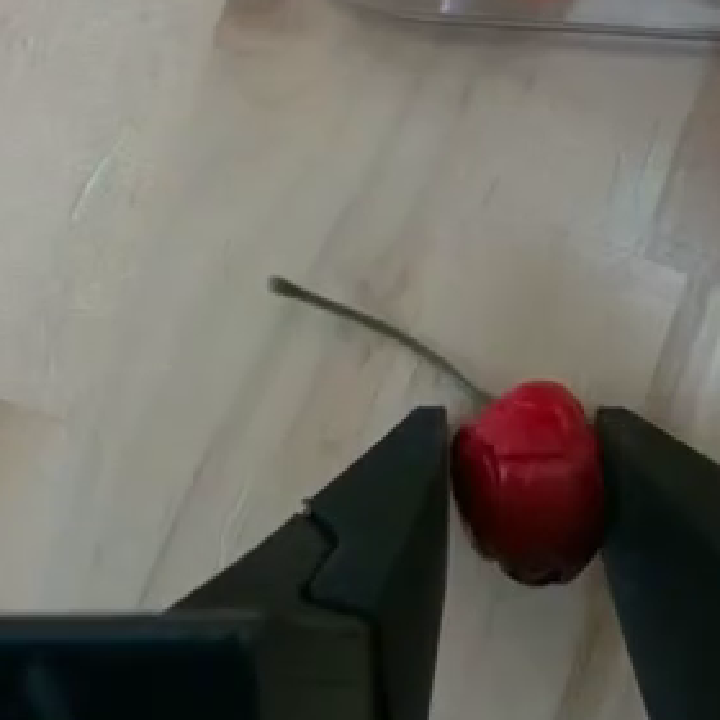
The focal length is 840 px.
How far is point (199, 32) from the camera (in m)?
0.11
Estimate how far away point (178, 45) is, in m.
0.11
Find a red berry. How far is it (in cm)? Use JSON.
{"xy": [528, 479], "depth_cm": 9.6}
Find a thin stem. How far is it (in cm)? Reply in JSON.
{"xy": [294, 291], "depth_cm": 11.2}
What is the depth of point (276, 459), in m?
0.11
